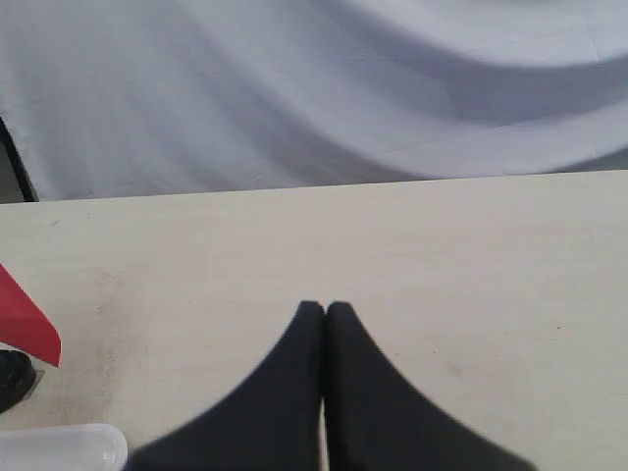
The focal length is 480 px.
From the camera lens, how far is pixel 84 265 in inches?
21.83

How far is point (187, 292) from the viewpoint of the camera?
495mm

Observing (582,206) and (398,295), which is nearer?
(398,295)

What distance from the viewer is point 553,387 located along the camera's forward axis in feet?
1.18

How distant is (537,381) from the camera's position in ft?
1.21

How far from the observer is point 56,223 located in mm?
652

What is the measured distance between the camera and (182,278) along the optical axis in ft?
1.70

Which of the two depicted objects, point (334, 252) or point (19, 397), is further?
point (334, 252)

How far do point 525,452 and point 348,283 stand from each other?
21.9 centimetres

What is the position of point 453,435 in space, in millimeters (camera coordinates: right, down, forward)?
(19, 29, 64)

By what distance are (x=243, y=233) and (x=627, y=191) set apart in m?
0.49

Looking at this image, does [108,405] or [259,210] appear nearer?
[108,405]

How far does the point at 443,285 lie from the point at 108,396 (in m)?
0.31

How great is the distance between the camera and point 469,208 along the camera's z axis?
61.5 cm

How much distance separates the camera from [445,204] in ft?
2.07

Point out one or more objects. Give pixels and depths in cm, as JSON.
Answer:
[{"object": "red flag", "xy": [27, 319], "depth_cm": 32.9}]

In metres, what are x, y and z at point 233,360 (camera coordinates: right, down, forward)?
(-0.067, 0.121, 0.405)
